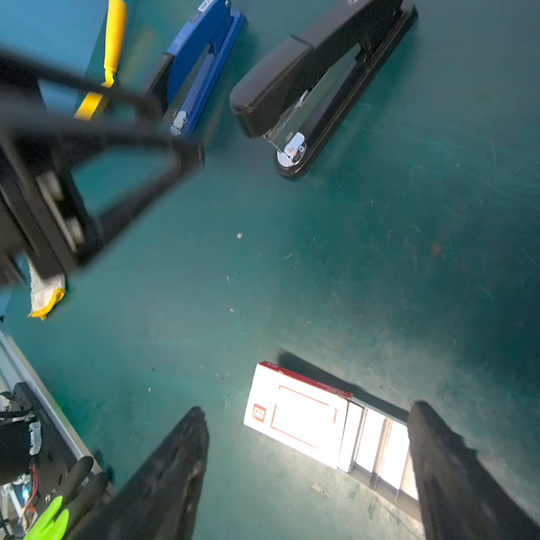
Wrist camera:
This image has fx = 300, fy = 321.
The distance separating the blue stapler seen at (210,30) from the fingertips is 360 mm.
Measured from the fingertips, the black stapler seen at (294,96) is 187 mm away.
